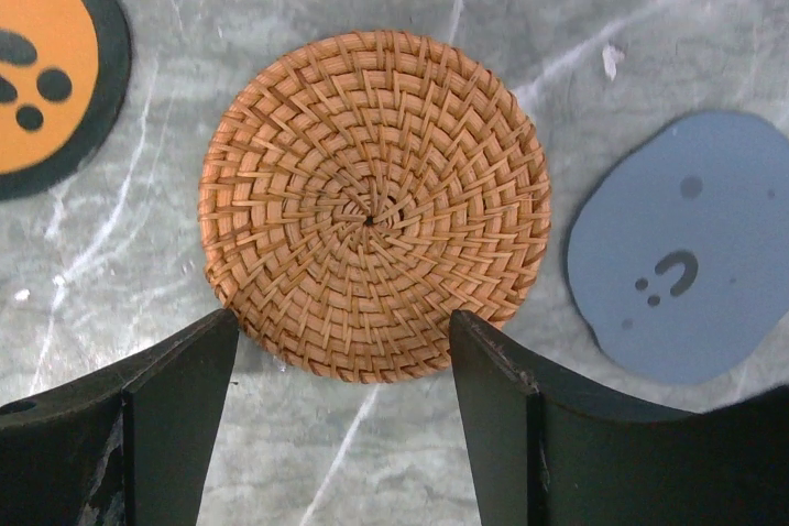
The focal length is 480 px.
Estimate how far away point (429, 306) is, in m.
0.149
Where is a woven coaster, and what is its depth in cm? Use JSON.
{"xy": [375, 201], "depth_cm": 14.3}
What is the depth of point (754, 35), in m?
0.142
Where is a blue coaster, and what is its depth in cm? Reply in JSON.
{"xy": [694, 245], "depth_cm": 15.5}
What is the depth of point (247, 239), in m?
0.143
